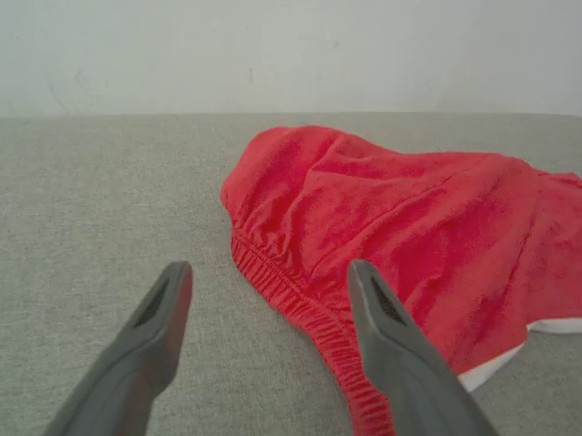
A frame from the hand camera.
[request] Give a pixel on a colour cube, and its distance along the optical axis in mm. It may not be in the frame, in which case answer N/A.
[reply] N/A
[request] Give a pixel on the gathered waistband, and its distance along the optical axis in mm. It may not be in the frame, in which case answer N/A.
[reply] column 287, row 290, 212 mm
